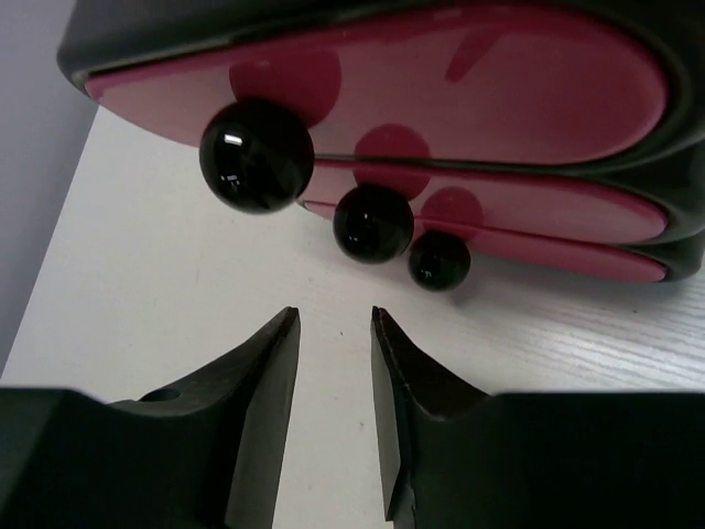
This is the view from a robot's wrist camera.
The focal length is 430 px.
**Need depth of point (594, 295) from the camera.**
Estimated at 19.7 cm.

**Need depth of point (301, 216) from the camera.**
Estimated at 32.2 cm.

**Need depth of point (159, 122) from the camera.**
Estimated at 15.6 cm.

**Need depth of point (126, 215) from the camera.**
Estimated at 49.0 cm.

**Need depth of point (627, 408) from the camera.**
Estimated at 3.3 cm.

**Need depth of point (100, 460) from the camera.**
Estimated at 3.9 cm.

